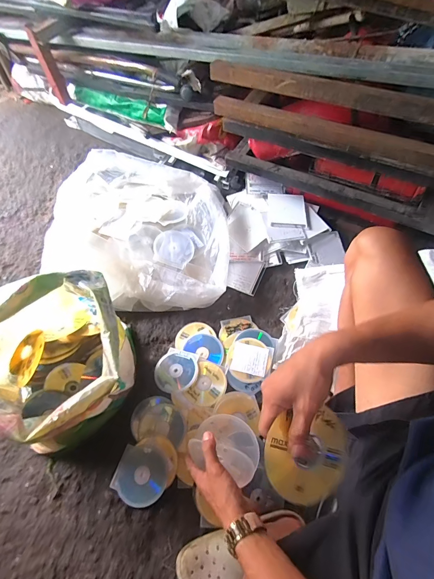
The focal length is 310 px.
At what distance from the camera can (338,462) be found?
38.3cm

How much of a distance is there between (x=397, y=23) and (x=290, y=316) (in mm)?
762

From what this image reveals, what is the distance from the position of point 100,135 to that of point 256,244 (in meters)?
0.868

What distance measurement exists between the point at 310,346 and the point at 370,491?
10.65 inches

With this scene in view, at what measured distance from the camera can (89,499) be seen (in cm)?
68.8

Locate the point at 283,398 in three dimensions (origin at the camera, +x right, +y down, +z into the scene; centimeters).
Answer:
(7.8, 12.8, 35.8)

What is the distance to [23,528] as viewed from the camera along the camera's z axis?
65.3cm

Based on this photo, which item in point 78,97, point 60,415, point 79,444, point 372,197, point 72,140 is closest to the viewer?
point 60,415

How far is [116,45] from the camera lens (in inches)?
39.07

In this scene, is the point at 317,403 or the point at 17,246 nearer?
the point at 317,403

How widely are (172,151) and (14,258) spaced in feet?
2.252

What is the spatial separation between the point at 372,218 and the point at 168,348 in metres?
0.779

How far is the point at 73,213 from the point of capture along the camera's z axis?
37.17 inches

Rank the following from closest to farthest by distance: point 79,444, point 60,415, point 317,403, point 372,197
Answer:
point 317,403
point 60,415
point 79,444
point 372,197

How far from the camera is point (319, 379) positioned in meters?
0.351

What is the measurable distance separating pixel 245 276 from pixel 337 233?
0.349 m

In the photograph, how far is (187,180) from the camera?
1.029 metres

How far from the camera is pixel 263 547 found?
1.278ft

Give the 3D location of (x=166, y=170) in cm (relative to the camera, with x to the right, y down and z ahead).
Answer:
(-16.7, -39.8, 101.9)

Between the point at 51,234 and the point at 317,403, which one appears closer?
the point at 317,403

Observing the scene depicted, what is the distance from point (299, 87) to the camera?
75.1 cm

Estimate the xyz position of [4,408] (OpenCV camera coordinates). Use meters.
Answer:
(-0.344, 0.192, 0.494)

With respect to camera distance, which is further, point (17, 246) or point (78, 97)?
point (78, 97)
